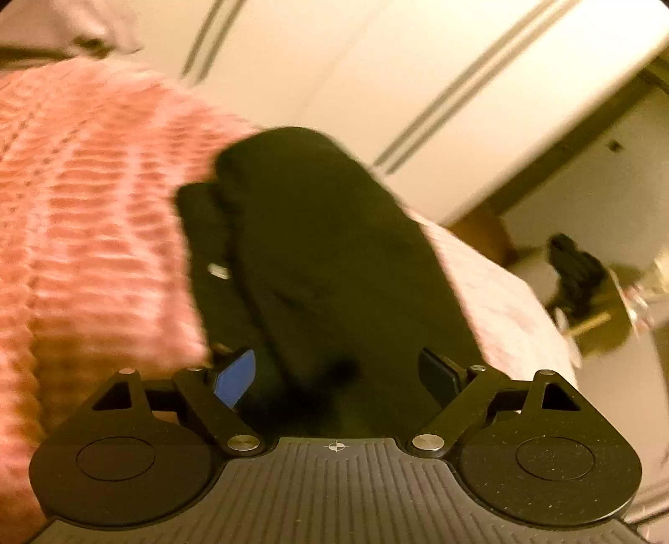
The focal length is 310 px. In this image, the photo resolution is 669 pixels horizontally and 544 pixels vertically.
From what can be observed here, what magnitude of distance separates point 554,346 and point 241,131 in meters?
0.654

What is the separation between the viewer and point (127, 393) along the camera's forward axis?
0.075 meters

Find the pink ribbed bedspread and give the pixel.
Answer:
(91,217)

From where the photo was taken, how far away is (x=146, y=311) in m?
0.152

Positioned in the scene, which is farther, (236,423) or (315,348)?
(315,348)

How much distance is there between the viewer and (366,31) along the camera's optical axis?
694mm

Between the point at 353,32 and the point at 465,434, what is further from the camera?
the point at 353,32

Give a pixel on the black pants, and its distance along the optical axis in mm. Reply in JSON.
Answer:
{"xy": [326, 259], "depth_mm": 221}

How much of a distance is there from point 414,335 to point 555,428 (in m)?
0.201

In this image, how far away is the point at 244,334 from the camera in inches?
6.72

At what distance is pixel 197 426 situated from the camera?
7.0 cm

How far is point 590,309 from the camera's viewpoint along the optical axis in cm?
138.5

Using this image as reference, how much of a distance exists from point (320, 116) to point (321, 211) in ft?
2.868

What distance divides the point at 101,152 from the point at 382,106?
934mm

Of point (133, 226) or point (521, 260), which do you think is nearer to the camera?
point (133, 226)

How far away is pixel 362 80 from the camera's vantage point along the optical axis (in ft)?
2.748

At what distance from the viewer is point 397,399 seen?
218 mm

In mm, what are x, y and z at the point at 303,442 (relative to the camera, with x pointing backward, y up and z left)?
(-61, -35, 7)

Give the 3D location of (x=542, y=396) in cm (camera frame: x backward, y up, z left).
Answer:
(-7.0, -3.3, -5.7)
